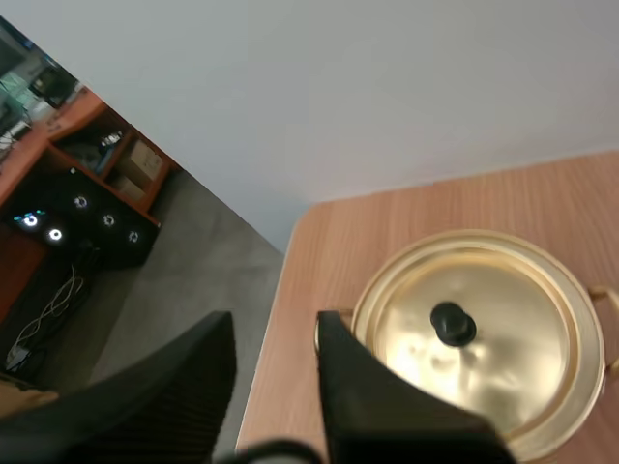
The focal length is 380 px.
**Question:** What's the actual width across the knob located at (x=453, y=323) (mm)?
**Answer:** I'd say 33 millimetres.

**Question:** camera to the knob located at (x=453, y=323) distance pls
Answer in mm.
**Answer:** Roughly 249 millimetres.

